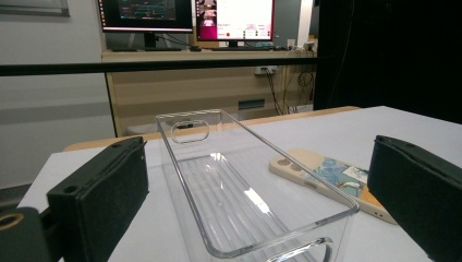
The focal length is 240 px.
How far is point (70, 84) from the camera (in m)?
1.21
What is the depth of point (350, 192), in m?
0.27
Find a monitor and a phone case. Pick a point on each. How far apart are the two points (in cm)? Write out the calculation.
Monitor: pixel (233, 21), depth ≈ 180.7 cm
Phone case: pixel (345, 176), depth ≈ 29.7 cm
Offset across the image ≈ 90.5 cm
Depth offset = 180.7 − 29.7 = 151.0 cm
Total distance = √(offset across the image² + depth offset²) = √(90.5² + 151.0²) = 176.0 cm
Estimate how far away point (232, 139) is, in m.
0.32
